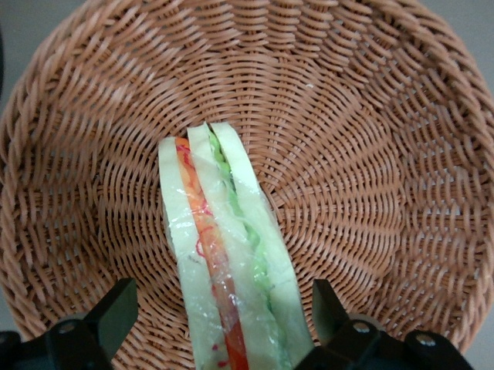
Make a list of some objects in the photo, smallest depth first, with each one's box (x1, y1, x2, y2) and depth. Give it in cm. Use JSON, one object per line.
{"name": "wrapped sandwich", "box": [159, 123, 313, 370], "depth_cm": 12.5}
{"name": "brown wicker basket", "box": [0, 0, 494, 369], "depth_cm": 20.0}

